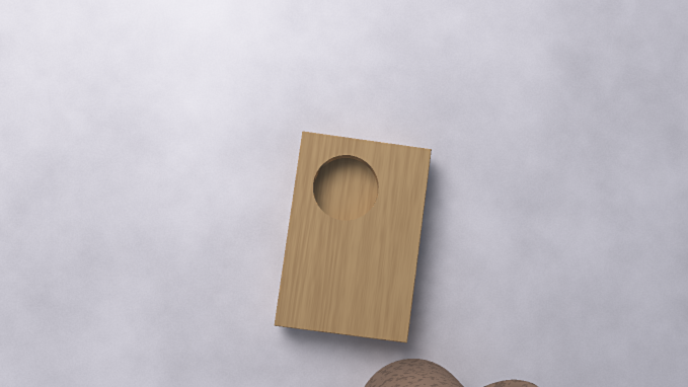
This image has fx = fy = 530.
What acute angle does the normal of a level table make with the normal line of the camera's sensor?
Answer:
Roughly 5 degrees.
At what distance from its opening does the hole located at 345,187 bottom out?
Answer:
Roughly 1.1 centimeters.
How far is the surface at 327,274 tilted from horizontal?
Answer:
Roughly 0 degrees.
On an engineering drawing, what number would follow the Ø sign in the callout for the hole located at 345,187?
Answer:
Roughly 4.0 centimeters.
